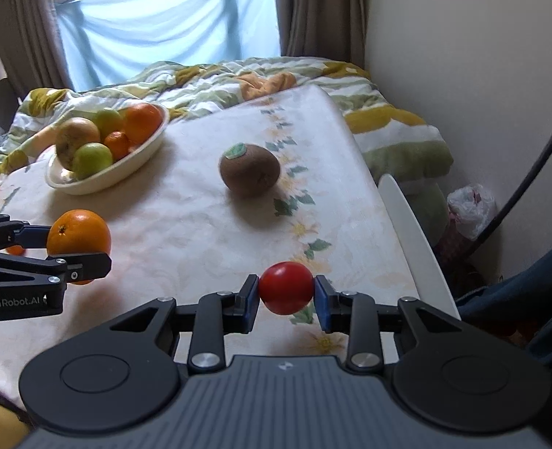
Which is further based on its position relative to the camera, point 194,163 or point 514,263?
point 514,263

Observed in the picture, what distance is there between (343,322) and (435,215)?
0.554m

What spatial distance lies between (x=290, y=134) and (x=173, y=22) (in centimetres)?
135.5

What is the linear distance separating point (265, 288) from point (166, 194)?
0.577ft

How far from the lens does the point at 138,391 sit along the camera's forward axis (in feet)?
0.140

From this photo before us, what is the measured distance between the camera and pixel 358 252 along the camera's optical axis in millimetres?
193

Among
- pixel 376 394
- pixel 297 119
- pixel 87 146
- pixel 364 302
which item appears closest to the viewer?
pixel 376 394

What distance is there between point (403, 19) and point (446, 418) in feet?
3.581

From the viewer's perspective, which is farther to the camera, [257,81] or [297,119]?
[257,81]

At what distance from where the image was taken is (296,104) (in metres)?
0.359

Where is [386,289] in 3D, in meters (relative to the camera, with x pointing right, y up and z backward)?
(0.074, -0.044, -0.168)

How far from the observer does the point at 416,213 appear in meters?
0.520

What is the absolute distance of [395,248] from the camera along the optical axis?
18.4 cm

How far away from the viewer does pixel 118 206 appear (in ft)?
0.815

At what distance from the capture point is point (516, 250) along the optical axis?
1.493 ft

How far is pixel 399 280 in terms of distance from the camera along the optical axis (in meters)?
0.169

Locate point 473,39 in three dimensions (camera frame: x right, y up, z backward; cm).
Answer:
(49.8, 46.8, -42.6)
